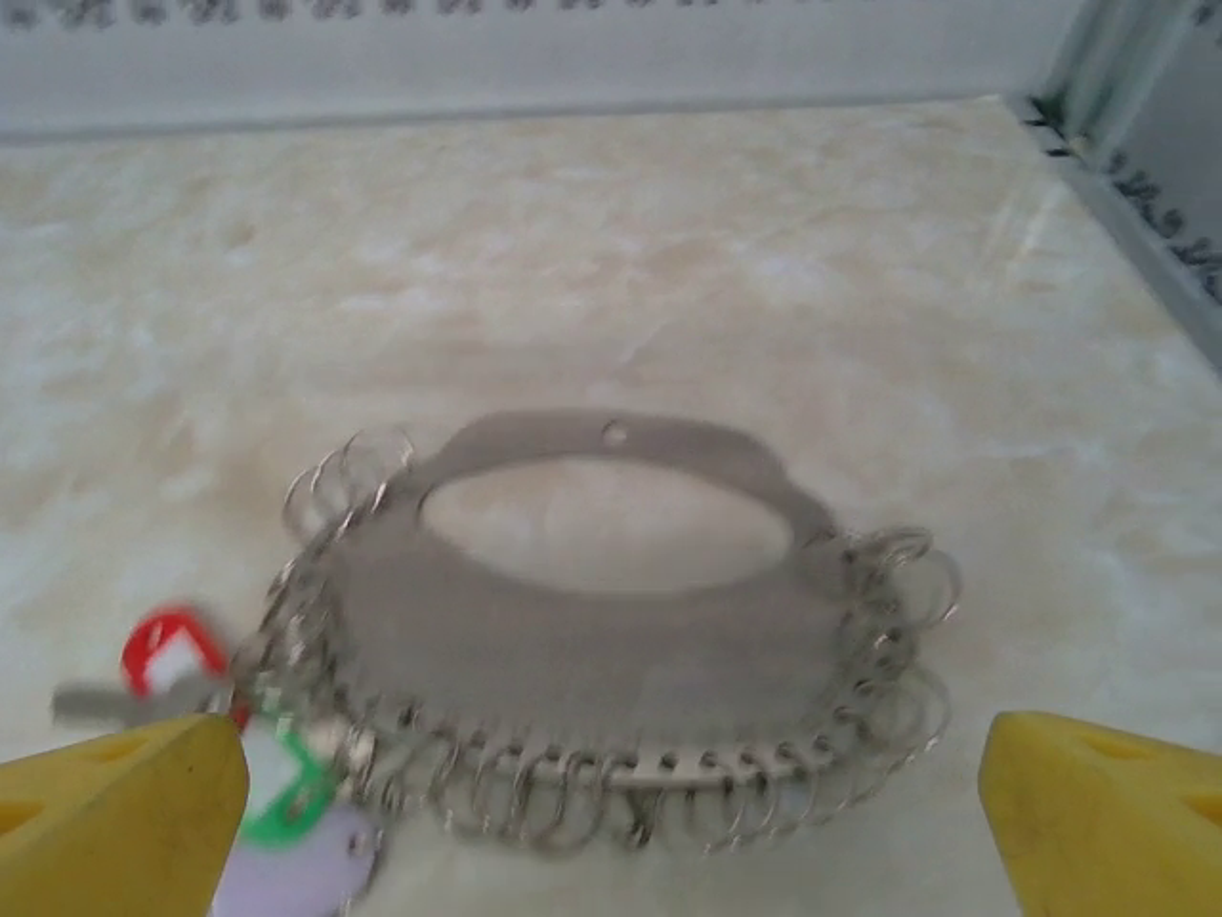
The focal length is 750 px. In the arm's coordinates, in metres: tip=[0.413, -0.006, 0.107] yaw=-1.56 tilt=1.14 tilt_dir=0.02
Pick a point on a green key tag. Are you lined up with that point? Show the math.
Green key tag: at (291, 797)
Where the gripper would land, going straight down: (621, 901)
Offset right in the picture: about -0.080 m
Offset up in the picture: about 0.022 m
Picture right, in the arm's axes = (cos(yaw), sin(yaw)) = (cos(-1.56), sin(-1.56)) = (0.011, -1.000)
Picture up, in the arm's axes = (-sin(yaw), cos(yaw)) = (1.000, 0.011)
Move = offset right * picture right + offset up * picture up = -0.080 * (0.011, -1.000) + 0.022 * (1.000, 0.011) = (0.021, 0.080) m
New position = tip + move = (0.413, -0.006) + (0.021, 0.080) = (0.434, 0.074) m
Distance to move = sqrt(0.021^2 + 0.080^2) = 0.083 m
Lined up (within 0.02 m)? 0.083 >= 0.02, so no
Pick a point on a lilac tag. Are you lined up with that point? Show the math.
Lilac tag: at (308, 879)
Where the gripper would land, going straight down: (621, 901)
Offset right in the picture: about -0.073 m
Offset up in the picture: about 0.004 m
Picture right, in the arm's axes = (cos(yaw), sin(yaw)) = (cos(-1.56), sin(-1.56)) = (0.011, -1.000)
Picture up, in the arm's axes = (-sin(yaw), cos(yaw)) = (1.000, 0.011)
Move = offset right * picture right + offset up * picture up = -0.073 * (0.011, -1.000) + 0.004 * (1.000, 0.011) = (0.003, 0.073) m
New position = tip + move = (0.413, -0.006) + (0.003, 0.073) = (0.416, 0.067) m
Distance to move = sqrt(0.003^2 + 0.073^2) = 0.073 m
Lined up (within 0.02 m)? 0.073 >= 0.02, so no
